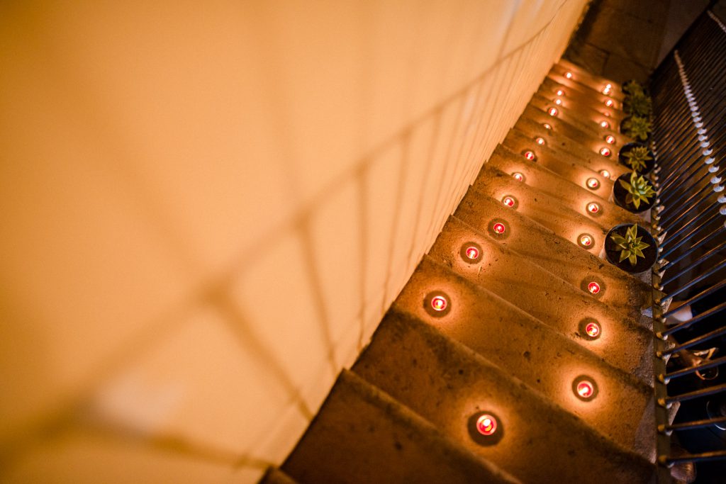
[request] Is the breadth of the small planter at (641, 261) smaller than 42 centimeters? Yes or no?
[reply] Yes
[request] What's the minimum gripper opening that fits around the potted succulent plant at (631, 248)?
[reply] 20.7 centimeters
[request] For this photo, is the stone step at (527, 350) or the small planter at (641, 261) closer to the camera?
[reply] The stone step
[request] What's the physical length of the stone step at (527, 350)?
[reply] 82.1 centimeters
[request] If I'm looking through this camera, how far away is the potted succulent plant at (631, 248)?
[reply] 147.8 centimeters
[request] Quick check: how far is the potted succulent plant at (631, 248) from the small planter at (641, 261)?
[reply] 6.0 centimeters
